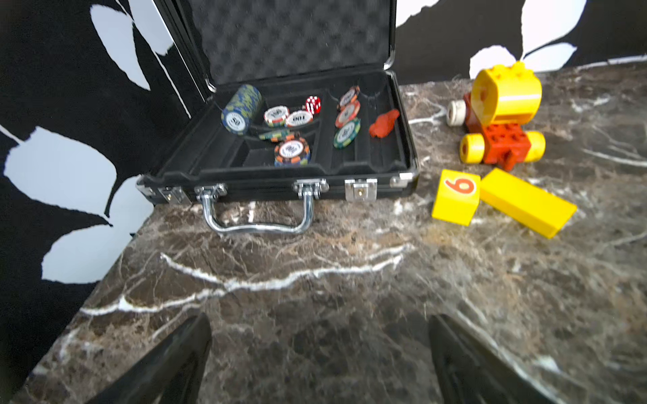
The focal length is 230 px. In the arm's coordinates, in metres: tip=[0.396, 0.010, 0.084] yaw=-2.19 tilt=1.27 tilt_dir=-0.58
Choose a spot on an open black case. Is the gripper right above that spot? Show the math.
Open black case: at (280, 189)
Spot straight below the gripper: (334, 362)
Gap right in the picture ~ -0.042 m
Gap up in the picture ~ 0.126 m
Picture right, in the arm's axes = (cos(yaw), sin(yaw)) = (cos(-2.19), sin(-2.19)) = (-0.580, -0.814)
Picture up, in the arm's axes = (-sin(yaw), cos(yaw)) = (0.814, -0.580)
Move = gap right * picture right + gap up * picture up = -0.042 * (-0.580, -0.814) + 0.126 * (0.814, -0.580) = (0.127, -0.039) m
Goal = tip + move = (0.396, 0.010) + (0.127, -0.039) = (0.523, -0.029) m
Length of the move = sqrt(0.127**2 + (-0.039)**2) = 0.133 m
Lined up (within 0.02 m)? 0.133 >= 0.02, so no
